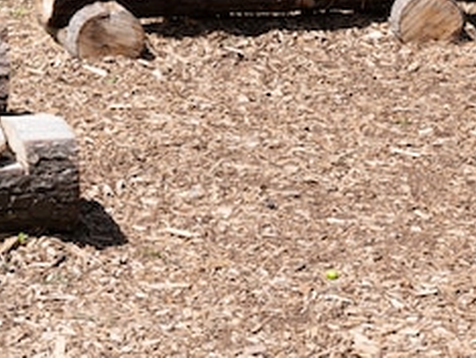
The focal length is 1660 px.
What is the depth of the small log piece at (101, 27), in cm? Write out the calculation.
Edges: (55, 35), (145, 32)
True span ≈ 36.5 cm
Span in the image = √((145 - 55)² + (35 - 32)²) = 90 px
Depth = focal length · true span / span in the image = 1660 · 36.5 / 90 = 673.2 cm
